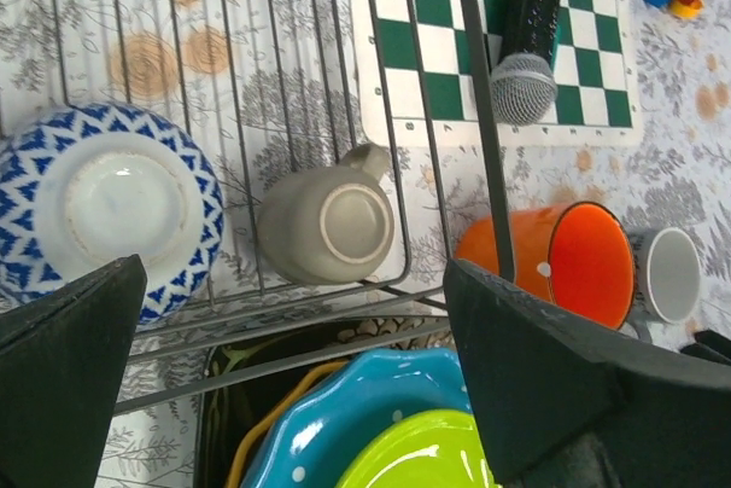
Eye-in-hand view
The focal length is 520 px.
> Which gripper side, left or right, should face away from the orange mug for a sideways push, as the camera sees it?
left
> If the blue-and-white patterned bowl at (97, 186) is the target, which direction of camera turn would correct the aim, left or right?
left
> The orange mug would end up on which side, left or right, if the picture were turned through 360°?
right
